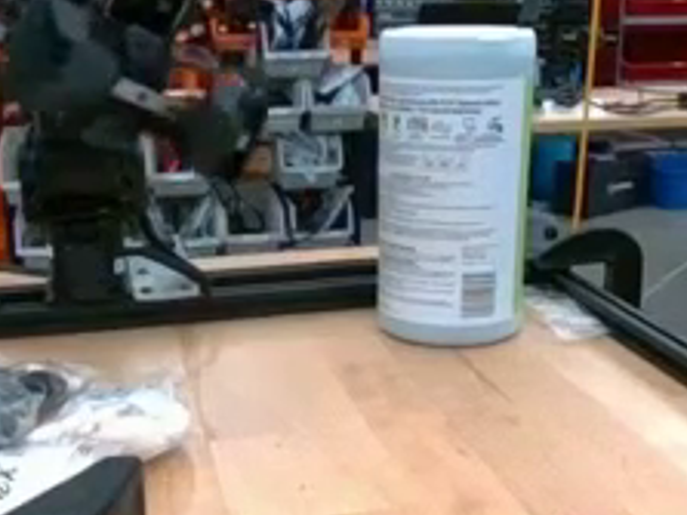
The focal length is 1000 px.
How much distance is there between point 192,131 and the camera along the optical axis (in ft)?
1.91

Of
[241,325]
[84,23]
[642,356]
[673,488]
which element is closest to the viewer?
[673,488]

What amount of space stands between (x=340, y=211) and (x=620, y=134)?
2.328ft

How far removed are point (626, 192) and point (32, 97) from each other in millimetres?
3816

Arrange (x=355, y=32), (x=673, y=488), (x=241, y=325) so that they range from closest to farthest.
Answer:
(x=673, y=488) → (x=241, y=325) → (x=355, y=32)

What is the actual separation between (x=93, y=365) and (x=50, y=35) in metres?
0.24

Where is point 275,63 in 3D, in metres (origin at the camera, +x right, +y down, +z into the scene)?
(-0.153, -0.430, 2.258)

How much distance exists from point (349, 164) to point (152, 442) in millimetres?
1904

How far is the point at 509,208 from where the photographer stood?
0.68 meters

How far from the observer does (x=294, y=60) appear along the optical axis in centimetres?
225.4

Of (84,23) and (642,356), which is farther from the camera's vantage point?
(642,356)

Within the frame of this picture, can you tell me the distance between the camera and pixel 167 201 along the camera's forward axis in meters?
2.39

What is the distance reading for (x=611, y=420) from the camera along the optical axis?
57.5 cm

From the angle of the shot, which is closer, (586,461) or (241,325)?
(586,461)

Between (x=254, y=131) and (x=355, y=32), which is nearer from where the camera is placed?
(x=254, y=131)

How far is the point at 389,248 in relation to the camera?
706 millimetres

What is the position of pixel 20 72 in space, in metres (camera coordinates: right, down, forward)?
(-0.171, -0.097, 0.528)

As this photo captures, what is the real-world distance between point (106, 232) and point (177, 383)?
0.16 metres

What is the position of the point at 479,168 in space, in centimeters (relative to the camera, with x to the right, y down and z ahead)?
(8.8, -5.7, 66.0)

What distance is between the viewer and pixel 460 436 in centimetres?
55.4

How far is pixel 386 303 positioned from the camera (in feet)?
2.33

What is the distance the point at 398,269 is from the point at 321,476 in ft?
0.72

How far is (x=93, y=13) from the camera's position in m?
0.58
